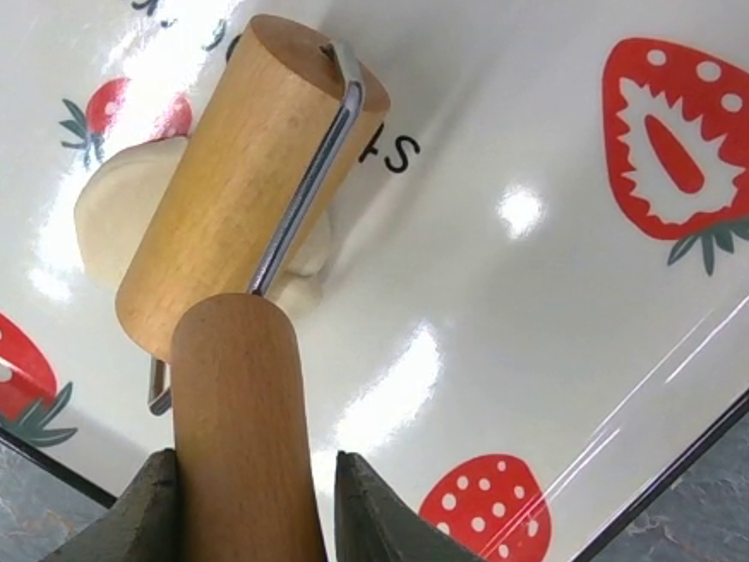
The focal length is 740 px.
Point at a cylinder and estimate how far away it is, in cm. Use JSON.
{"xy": [273, 105], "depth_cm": 16.8}
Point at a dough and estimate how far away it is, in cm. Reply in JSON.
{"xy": [117, 204], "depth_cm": 24.3}
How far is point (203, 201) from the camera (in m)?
0.186
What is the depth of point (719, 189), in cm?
20.7
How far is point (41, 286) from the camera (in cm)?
26.3
